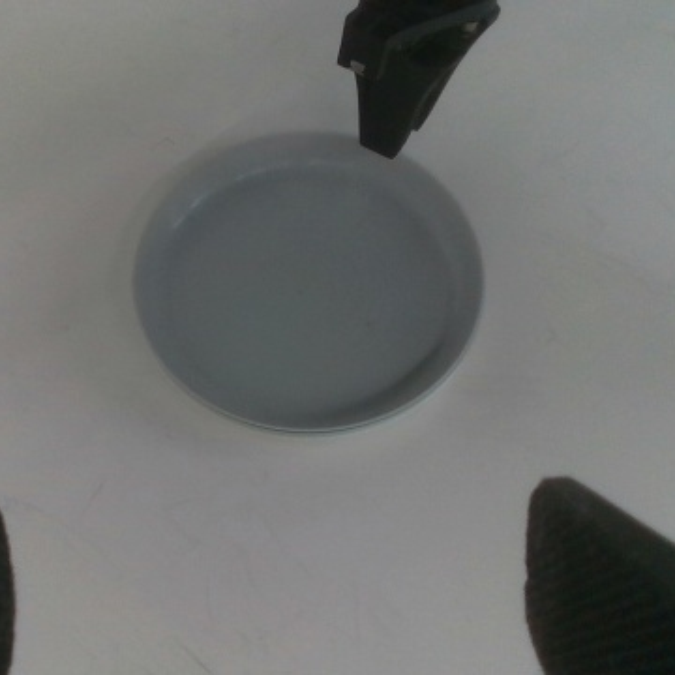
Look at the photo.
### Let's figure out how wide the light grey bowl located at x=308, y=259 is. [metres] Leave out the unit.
0.189

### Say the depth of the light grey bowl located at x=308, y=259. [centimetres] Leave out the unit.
49.1

